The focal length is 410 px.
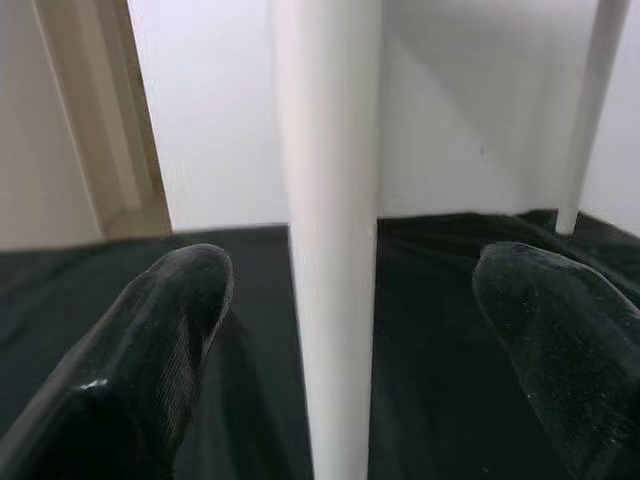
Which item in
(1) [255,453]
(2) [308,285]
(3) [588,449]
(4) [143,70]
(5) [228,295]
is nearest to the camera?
(3) [588,449]

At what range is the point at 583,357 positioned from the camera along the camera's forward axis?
6.4cm

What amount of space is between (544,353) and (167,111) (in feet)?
1.974

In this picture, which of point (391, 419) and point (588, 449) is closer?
point (588, 449)

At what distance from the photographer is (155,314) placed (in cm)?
6.6

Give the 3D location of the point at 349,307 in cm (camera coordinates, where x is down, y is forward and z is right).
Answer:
(2.5, 15.4, 1.0)

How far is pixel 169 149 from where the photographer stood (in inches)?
23.35

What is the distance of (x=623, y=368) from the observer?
58 mm

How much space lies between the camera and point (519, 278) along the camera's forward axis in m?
0.081

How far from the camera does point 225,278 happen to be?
9.6 cm

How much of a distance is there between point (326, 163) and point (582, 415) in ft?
0.312

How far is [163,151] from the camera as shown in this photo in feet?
1.944

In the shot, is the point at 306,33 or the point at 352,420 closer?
the point at 306,33

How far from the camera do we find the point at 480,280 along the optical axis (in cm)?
9.7

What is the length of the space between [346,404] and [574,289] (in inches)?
4.85

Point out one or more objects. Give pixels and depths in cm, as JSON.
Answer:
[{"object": "leg", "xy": [330, 250], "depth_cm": 14.5}]

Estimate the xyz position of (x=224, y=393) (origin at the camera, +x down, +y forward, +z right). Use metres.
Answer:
(0.128, 0.341, -0.082)
